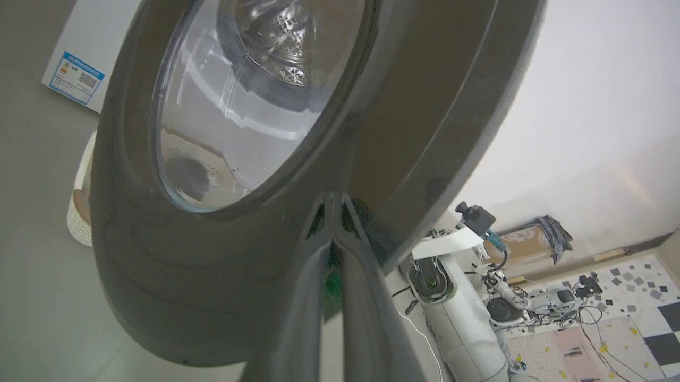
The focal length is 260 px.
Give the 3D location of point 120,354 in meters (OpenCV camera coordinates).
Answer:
(-0.380, 0.302, 0.434)

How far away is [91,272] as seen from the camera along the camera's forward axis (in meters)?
0.45

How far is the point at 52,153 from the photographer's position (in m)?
0.46

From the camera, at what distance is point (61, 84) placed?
1.627 ft

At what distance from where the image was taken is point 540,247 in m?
2.18

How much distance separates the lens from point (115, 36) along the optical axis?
0.44m

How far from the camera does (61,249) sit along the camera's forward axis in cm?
42.6

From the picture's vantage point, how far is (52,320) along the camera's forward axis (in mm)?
382

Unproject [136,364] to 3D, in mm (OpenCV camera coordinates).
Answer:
(-360, 327, 445)

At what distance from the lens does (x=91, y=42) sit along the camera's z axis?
444mm

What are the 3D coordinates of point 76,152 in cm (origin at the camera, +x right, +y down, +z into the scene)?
(-52.0, -6.2, 49.7)

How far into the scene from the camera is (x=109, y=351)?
0.42 metres
